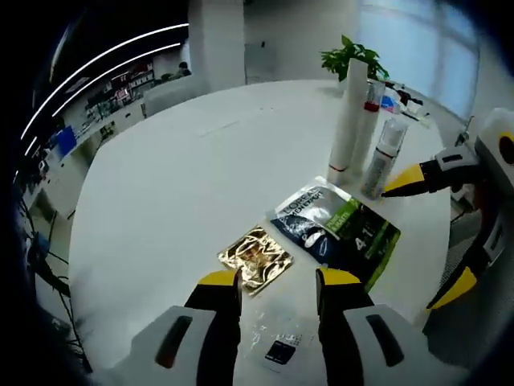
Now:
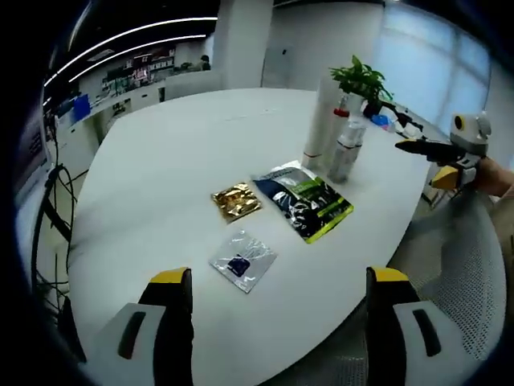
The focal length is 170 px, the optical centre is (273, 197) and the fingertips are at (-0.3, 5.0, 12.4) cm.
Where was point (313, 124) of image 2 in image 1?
[342, 127]
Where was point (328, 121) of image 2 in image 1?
[357, 122]
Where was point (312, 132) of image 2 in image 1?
[340, 139]
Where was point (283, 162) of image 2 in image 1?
[304, 182]
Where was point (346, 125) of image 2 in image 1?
[383, 124]
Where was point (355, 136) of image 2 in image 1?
[398, 140]
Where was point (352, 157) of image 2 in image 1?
[392, 164]
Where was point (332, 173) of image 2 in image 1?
[369, 188]
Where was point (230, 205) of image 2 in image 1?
[247, 268]
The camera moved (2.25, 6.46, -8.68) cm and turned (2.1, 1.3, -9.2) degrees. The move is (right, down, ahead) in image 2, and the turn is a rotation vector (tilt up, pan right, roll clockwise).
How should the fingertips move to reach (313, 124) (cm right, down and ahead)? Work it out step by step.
Match in image 1: (342, 127)
Lens distortion: too large to triangulate
Estimated depth ≈ 27.8 cm
Right of the camera ≈ 7.1 cm
Down from the camera ≈ -13.1 cm
Offset = (right, down, depth) − fingertips = (7.1, -13.1, 27.8) − (-0.3, 5.0, 12.4) = (7.4, -18.1, 15.4) cm
Between the fingers? no
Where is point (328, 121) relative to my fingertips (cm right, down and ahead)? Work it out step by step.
Match in image 1: (357, 122)
Lens distortion: too large to triangulate
Estimated depth ≈ 28.1 cm
Right of the camera ≈ 10.0 cm
Down from the camera ≈ -14.0 cm
Offset = (right, down, depth) − fingertips = (10.0, -14.0, 28.1) − (-0.3, 5.0, 12.4) = (10.3, -19.0, 15.7) cm
Between the fingers? no
